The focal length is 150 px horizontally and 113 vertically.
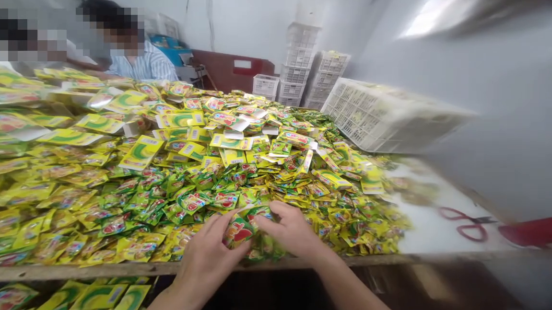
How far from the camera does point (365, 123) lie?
2.328 feet

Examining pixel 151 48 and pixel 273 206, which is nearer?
pixel 273 206

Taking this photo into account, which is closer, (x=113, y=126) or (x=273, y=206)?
(x=273, y=206)

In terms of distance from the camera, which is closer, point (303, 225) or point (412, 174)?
point (303, 225)

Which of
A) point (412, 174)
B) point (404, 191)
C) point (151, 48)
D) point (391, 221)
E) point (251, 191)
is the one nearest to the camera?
point (251, 191)

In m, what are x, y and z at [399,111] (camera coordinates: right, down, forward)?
(0.492, -0.237, 0.578)

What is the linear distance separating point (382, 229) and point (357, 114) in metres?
0.659

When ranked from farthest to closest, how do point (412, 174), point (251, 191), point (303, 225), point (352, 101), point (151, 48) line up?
1. point (151, 48)
2. point (352, 101)
3. point (412, 174)
4. point (251, 191)
5. point (303, 225)

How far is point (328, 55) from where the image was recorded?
2.031 m

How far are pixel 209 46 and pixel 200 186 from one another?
11.836 feet

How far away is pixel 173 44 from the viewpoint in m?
2.202

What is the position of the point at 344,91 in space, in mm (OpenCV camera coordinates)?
(398, -501, 835)

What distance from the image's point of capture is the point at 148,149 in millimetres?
437

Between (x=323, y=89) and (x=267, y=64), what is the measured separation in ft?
4.575

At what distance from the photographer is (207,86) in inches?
124.43

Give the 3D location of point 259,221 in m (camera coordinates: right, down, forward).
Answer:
(-0.028, 0.152, 0.276)

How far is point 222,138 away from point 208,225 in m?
0.305

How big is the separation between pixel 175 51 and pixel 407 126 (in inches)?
132.36

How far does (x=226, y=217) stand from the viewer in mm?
280

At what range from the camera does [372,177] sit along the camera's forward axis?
0.505 m

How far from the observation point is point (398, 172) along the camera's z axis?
69.7cm

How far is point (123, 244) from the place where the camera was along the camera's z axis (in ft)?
1.168

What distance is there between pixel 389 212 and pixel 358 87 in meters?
0.760
